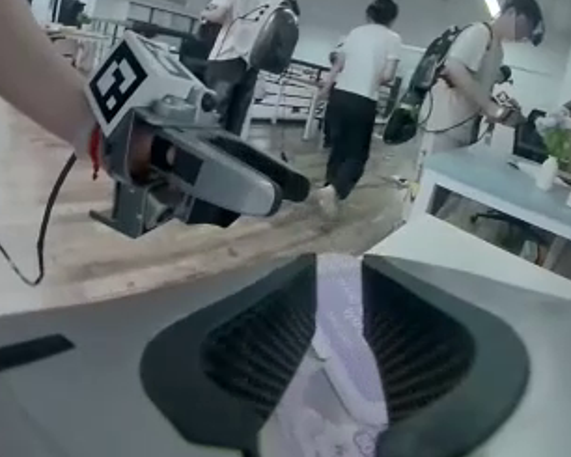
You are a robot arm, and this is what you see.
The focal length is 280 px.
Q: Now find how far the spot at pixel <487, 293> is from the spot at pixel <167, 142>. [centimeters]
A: Approx. 37 cm
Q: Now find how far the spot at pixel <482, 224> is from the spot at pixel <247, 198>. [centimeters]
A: Approx. 267 cm
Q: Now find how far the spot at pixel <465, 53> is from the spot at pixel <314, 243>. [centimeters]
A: Approx. 142 cm
